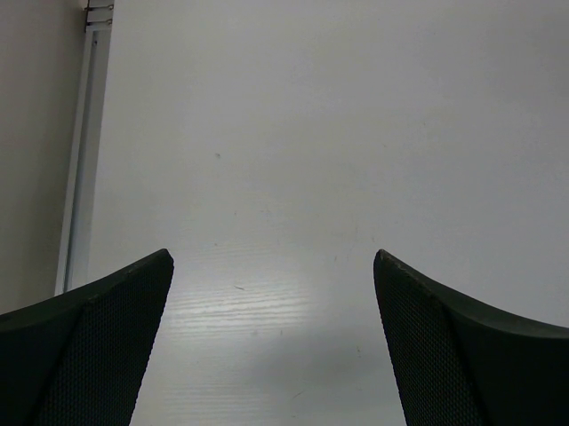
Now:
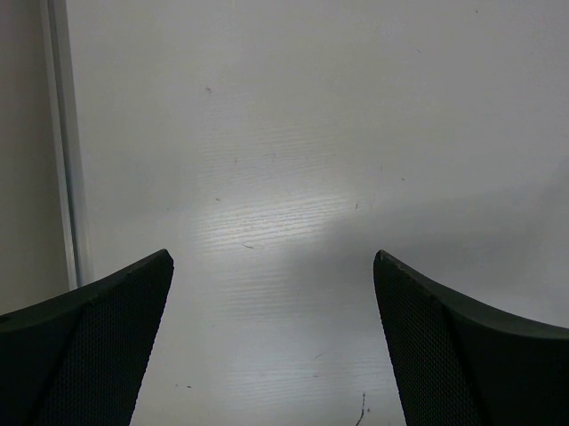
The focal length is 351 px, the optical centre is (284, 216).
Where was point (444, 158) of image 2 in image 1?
[405, 225]
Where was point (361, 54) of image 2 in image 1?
[341, 143]
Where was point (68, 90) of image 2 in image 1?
[91, 143]
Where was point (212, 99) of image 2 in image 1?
[220, 163]
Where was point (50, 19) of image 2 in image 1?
[87, 88]
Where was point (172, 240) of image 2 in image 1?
hidden
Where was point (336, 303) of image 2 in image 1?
[315, 344]
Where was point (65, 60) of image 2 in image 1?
[94, 120]
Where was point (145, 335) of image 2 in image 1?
on the gripper
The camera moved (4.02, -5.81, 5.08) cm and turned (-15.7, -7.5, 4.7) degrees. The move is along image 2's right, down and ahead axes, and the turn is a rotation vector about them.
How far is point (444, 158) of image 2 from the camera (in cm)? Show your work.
Match in image 1: (405, 225)
Lens distortion: small
Without the rotation = (405, 225) rotated by (15.7, 7.5, -4.7) degrees = (461, 111)
Shift in y = 111 - 158 = -47 px
Pixels from centre = 111 - 216 = -105 px
Depth = (focal length * move down - pixels from centre * move ahead) / shift = (351 * (-5.81) - (-105) * 5.08) / (-47) = (-2039.31 - (-533.4)) / (-47) = -1505.91 / (-47) = 32.0 cm
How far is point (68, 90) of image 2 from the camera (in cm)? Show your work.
Match in image 1: (91, 143)
Lens distortion: small
Without the rotation = (91, 143) rotated by (15.7, 7.5, -4.7) degrees = (124, 58)
Shift in x = 124 - 68 = 56 px
Pixels from centre = 124 - 284 = -160 px
Depth = (focal length * move right - pixels from centre * move ahead) / shift = (351 * 4.02 - (-160) * 5.08) / 56 = (1411.02 - (-812.8)) / 56 = 2223.82 / 56 = 39.7 cm
